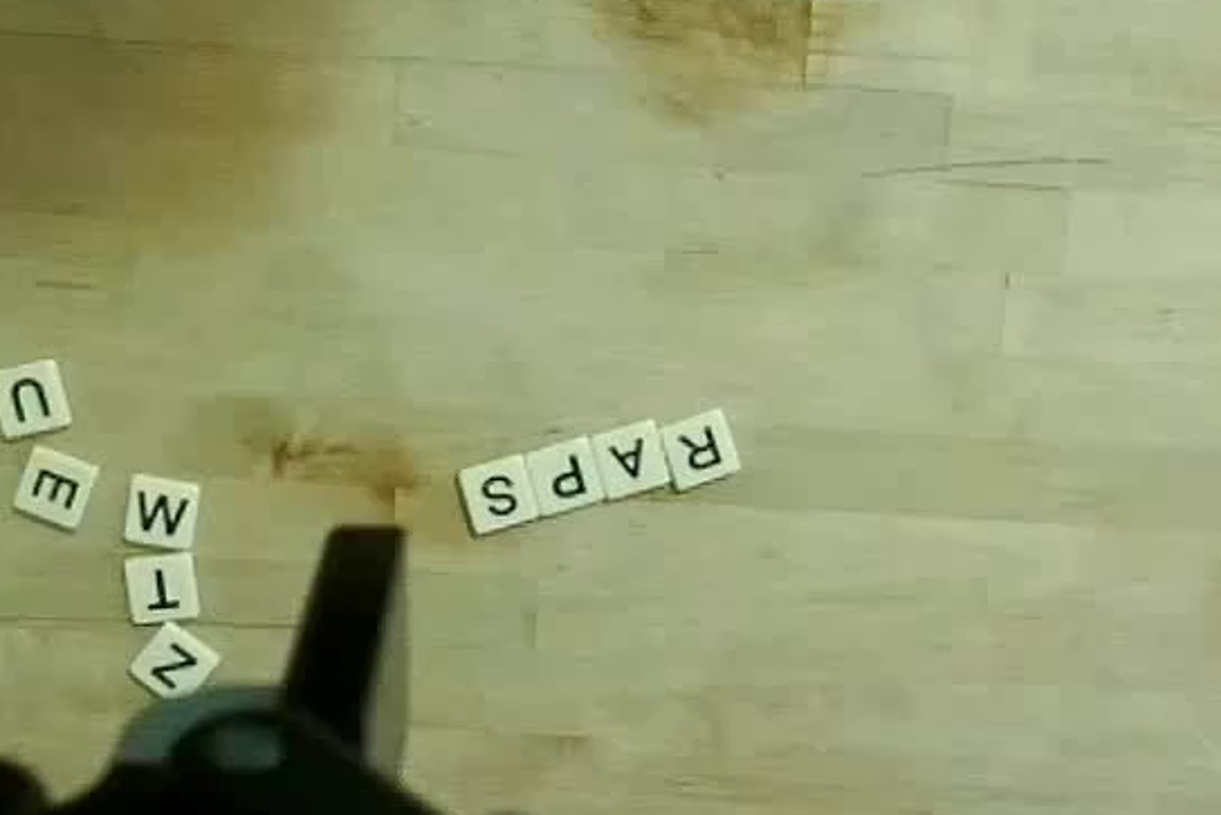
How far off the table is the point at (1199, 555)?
The point at (1199, 555) is 0 mm above the table.
